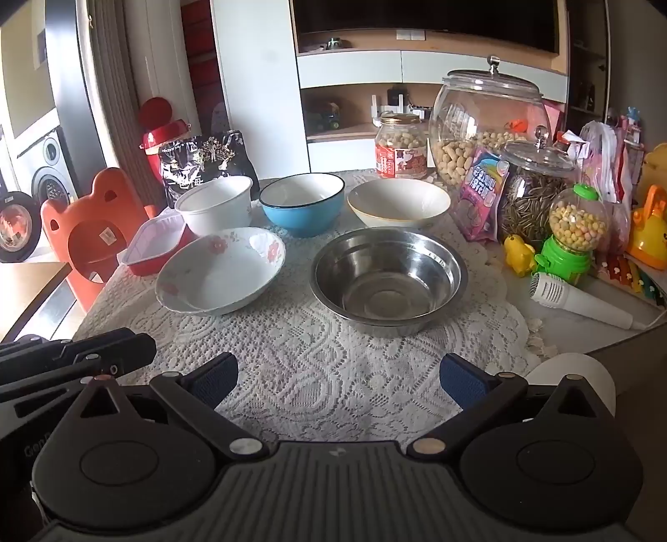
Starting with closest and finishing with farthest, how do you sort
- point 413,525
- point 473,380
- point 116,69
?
point 413,525
point 473,380
point 116,69

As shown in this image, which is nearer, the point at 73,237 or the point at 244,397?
the point at 244,397

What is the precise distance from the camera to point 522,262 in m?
0.375

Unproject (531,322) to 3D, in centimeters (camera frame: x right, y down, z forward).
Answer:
(23.1, 5.0, 31.7)

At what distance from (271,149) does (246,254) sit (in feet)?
5.003

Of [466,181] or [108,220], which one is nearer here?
[466,181]

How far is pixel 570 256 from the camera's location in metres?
0.318

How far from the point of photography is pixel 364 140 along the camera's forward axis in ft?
5.665

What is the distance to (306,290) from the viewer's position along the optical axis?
0.404 m

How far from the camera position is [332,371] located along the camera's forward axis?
302 millimetres

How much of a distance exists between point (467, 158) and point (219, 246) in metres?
0.475

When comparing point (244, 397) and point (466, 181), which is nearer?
point (244, 397)

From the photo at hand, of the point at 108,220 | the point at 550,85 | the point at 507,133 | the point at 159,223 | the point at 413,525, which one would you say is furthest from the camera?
the point at 550,85

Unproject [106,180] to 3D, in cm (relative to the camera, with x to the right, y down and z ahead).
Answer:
(-60.0, -26.1, 61.1)

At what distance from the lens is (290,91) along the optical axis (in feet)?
5.010

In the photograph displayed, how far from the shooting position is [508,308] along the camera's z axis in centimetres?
33.2

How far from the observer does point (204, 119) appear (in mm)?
1770

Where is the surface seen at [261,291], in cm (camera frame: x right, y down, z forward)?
(-8.9, 1.2, 35.8)

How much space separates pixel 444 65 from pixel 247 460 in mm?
1952

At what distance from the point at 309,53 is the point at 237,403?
177.2 centimetres

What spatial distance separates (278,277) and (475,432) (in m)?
0.390

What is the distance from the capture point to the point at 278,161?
1807 millimetres

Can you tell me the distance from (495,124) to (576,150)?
170 millimetres
